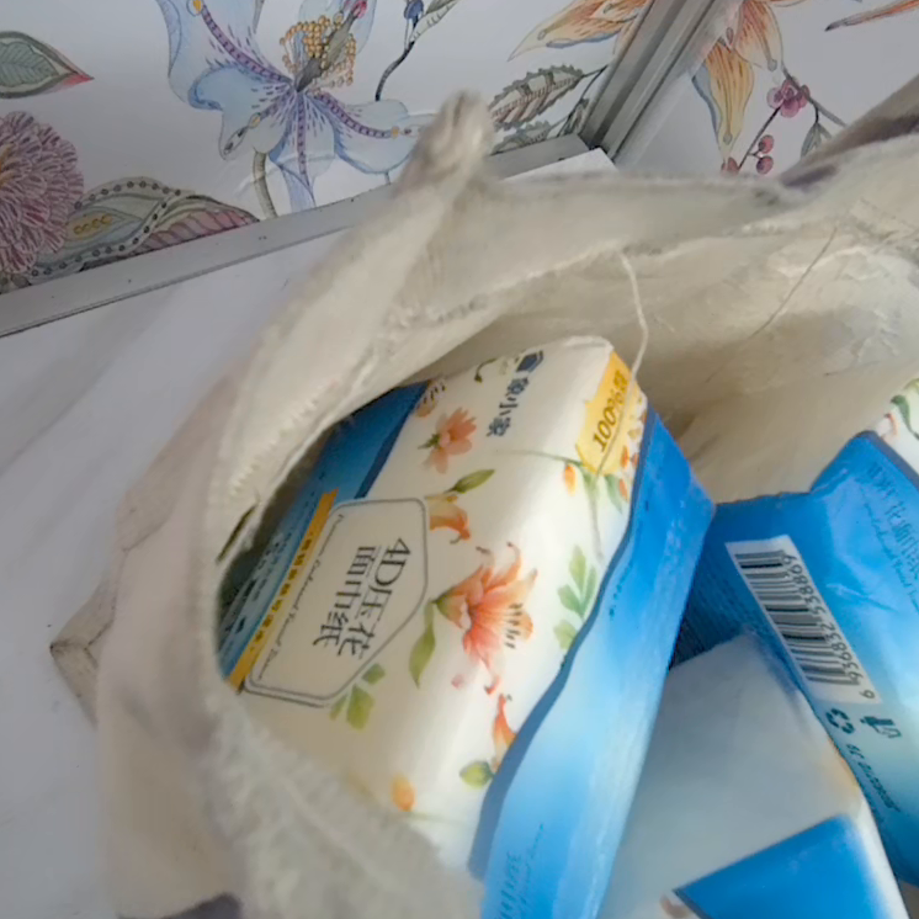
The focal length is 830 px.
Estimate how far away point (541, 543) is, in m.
0.135
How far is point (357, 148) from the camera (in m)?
0.517
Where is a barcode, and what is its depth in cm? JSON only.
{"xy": [771, 568], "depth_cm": 18.4}
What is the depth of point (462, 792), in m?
0.116
